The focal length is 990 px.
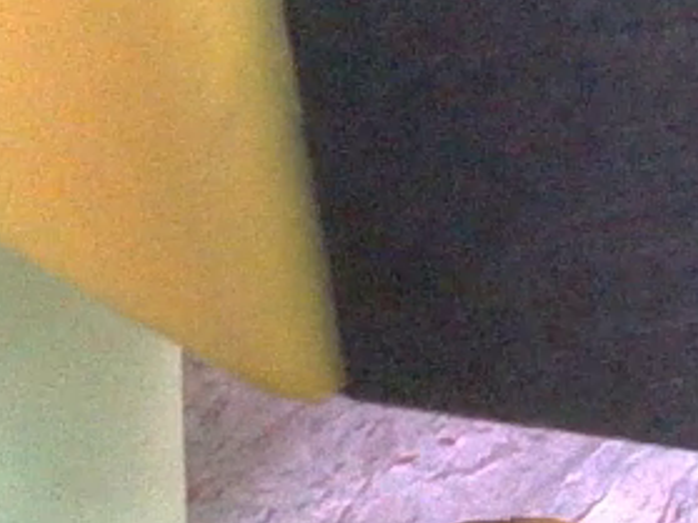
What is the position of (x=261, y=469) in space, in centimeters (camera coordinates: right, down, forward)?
(-0.9, 2.2, 10.6)

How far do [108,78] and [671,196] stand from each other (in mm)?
28

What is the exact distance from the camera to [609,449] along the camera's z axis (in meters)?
0.150

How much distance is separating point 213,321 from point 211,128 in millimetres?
10

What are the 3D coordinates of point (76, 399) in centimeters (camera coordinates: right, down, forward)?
(-2.3, 1.2, 9.0)

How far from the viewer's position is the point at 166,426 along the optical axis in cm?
9.7

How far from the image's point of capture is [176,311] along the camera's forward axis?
0.051 metres

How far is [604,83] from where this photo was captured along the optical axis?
4.5 cm

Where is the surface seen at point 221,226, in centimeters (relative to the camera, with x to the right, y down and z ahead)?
(-0.6, -0.2, 4.7)

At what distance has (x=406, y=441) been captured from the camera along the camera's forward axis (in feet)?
0.392

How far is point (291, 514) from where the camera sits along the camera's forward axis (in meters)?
0.111

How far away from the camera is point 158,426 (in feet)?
0.314

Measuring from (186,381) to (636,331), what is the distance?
0.057m

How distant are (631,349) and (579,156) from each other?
1.2cm

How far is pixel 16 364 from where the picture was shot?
0.085 m

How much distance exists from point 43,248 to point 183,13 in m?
0.019

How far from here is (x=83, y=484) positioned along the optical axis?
92 millimetres
